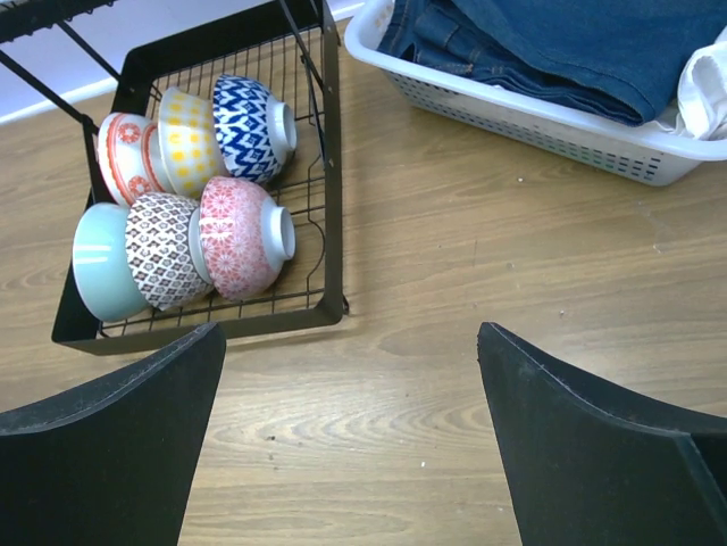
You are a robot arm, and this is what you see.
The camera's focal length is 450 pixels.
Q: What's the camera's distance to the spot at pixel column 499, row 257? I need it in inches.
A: 16 in
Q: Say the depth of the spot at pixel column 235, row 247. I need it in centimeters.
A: 36 cm
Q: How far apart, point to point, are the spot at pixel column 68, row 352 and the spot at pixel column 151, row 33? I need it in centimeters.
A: 46 cm
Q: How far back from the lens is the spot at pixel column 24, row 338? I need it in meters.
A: 0.54 m
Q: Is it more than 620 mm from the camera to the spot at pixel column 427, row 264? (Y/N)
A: N
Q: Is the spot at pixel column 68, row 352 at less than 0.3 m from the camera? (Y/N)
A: N
